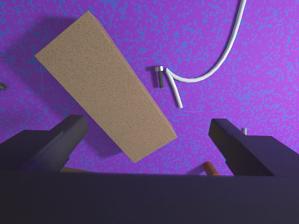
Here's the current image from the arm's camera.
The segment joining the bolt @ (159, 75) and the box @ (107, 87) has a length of 8.6 cm.
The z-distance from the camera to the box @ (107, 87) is 19.1 cm.
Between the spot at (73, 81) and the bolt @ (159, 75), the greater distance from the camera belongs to the bolt @ (159, 75).
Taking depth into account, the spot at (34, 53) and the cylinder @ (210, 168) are 36.6 cm apart.
